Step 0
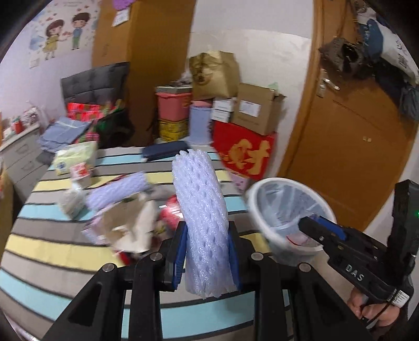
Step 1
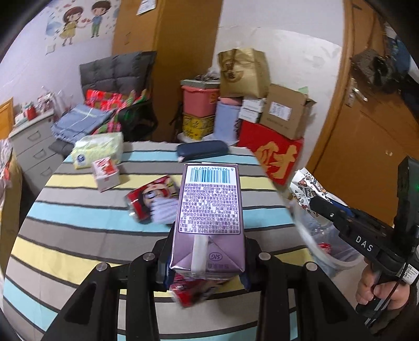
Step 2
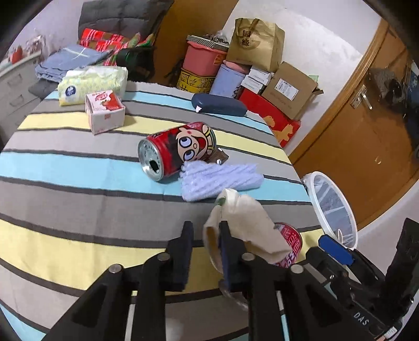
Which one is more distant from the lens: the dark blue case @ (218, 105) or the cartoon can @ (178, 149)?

dark blue case

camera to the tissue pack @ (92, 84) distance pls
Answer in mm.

180

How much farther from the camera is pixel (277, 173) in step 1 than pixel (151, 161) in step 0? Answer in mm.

526

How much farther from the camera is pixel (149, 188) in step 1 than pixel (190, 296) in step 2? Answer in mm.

120

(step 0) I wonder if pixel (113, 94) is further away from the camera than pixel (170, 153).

yep

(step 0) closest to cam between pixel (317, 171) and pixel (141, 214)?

pixel (141, 214)

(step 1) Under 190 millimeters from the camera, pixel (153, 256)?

yep

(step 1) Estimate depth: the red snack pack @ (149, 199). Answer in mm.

226

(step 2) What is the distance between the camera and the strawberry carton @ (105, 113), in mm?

165

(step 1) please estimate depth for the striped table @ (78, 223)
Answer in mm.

208

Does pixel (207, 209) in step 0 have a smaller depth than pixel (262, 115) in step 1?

yep

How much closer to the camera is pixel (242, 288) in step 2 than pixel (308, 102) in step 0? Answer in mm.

649

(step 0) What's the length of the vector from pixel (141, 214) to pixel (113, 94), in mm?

807

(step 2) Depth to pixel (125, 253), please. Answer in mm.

118

